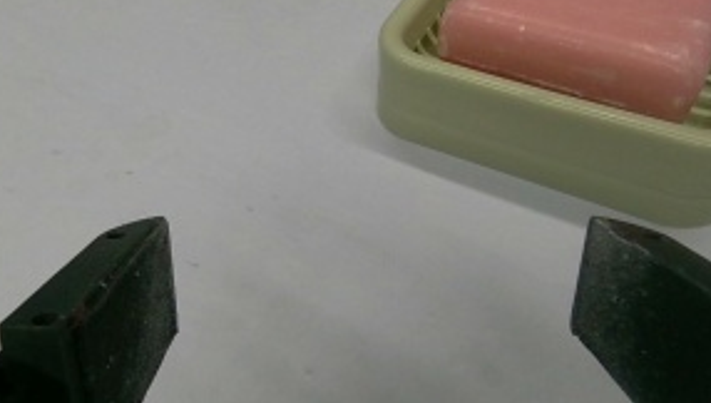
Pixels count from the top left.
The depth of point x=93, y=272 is 0.074 meters.
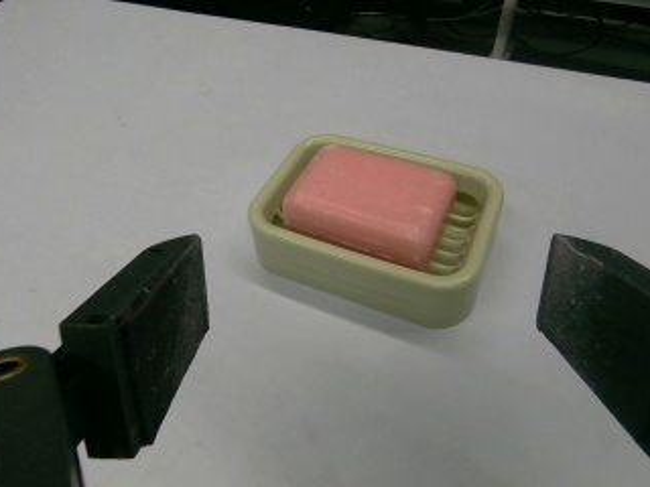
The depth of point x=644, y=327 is 0.070 meters.
